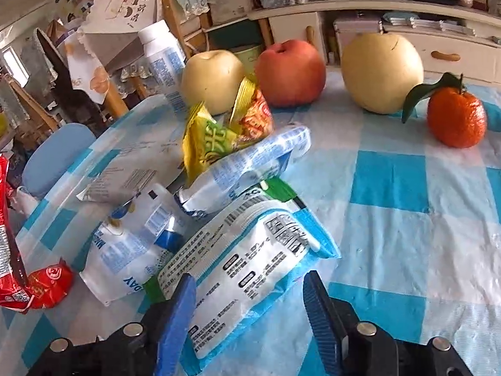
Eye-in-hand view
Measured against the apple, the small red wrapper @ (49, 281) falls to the left in the image.
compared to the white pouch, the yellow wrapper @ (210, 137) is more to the right in this shot.
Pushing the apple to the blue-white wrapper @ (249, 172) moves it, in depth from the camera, closer
